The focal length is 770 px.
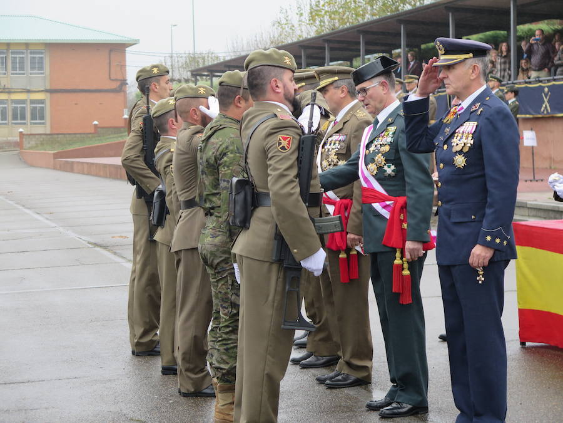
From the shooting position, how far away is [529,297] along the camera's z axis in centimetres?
566

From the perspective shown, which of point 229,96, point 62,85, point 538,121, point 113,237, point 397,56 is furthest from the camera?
point 62,85

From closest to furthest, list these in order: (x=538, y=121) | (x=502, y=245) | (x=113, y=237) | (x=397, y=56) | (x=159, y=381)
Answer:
(x=502, y=245) → (x=159, y=381) → (x=113, y=237) → (x=538, y=121) → (x=397, y=56)

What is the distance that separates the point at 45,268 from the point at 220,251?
6.51 m

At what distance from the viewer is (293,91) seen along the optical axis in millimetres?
4016

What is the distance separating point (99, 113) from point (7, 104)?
751cm

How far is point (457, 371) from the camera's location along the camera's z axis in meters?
4.04

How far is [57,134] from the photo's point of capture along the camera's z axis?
51.8 metres

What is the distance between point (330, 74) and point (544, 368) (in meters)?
2.47

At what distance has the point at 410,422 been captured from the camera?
4359 millimetres

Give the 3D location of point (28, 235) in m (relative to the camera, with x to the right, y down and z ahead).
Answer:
(-4.47, 0.42, 13.66)

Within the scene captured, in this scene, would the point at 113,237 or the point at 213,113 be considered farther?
the point at 113,237

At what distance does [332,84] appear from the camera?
5246 millimetres

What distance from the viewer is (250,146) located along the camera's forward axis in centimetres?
389

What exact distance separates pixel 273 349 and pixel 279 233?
58 centimetres

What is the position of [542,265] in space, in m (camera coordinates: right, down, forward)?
(1.86, 0.38, 5.52)

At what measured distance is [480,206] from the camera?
149 inches

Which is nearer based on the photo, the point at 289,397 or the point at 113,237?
the point at 289,397

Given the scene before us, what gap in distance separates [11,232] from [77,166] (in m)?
18.8

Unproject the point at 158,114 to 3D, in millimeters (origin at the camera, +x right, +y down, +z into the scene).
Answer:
(-873, -684, 5492)

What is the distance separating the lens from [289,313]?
3877 mm

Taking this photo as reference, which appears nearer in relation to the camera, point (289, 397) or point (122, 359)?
point (289, 397)

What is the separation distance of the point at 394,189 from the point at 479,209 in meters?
0.81
